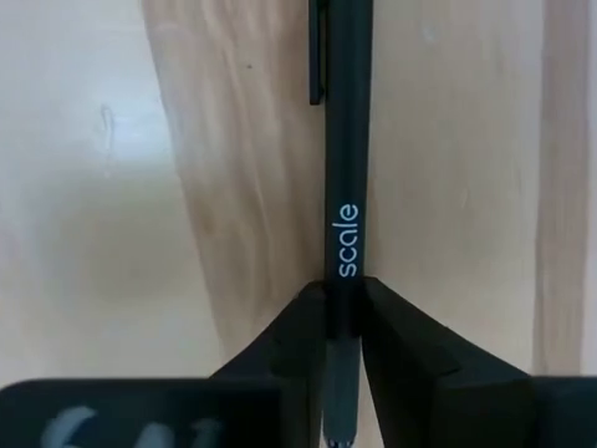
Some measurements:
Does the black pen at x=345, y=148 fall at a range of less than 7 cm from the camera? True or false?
False.
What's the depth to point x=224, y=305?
Around 10.3 cm.
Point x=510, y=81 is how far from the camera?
Around 9.1 cm.
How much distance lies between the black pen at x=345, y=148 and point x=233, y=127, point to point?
Around 2.6 cm.
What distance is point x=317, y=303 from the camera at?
Around 8.8 cm.
